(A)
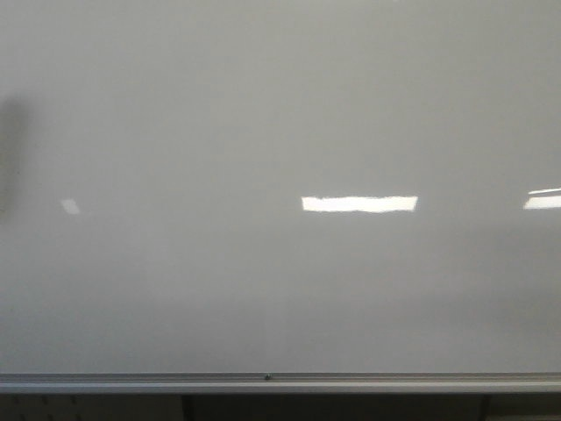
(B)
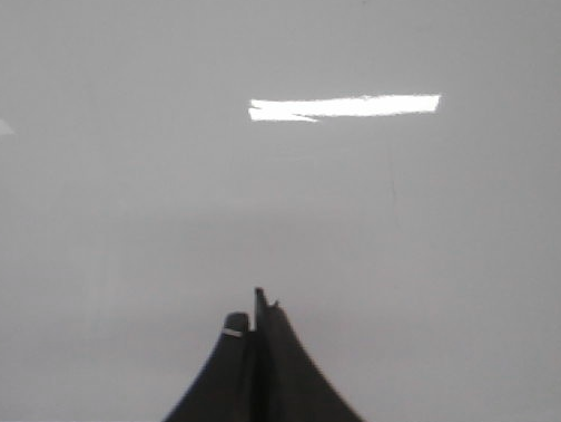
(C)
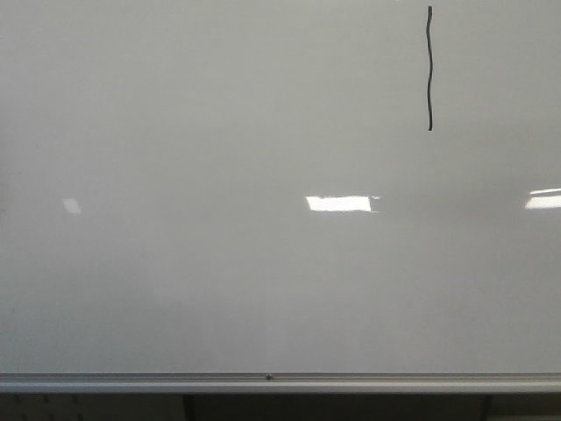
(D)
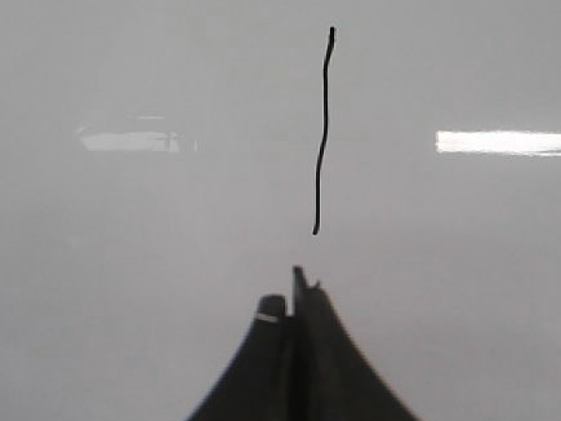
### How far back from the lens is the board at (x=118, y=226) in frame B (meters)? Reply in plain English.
Somewhere near 0.352m.

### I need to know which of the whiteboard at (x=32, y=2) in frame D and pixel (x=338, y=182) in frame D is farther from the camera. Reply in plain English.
The whiteboard at (x=32, y=2) in frame D is farther.

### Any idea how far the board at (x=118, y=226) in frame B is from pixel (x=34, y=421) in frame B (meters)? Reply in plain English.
0.150m or so.

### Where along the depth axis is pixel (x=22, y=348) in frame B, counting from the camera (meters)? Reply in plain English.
Pixel (x=22, y=348) in frame B sits about 0.365m away.

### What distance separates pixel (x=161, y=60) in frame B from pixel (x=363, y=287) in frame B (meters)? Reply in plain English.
Looks like 0.192m.

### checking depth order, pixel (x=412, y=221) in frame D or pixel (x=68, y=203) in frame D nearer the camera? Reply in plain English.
Pixel (x=412, y=221) in frame D is closer.

